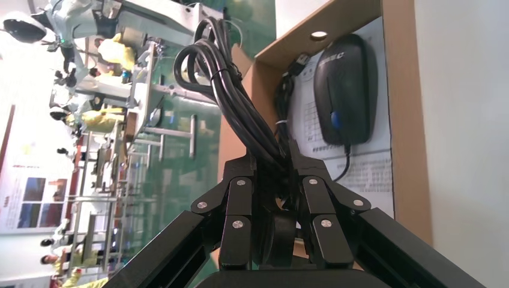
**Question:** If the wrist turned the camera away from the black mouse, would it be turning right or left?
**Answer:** Left

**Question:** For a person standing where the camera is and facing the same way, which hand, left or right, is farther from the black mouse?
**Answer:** Left

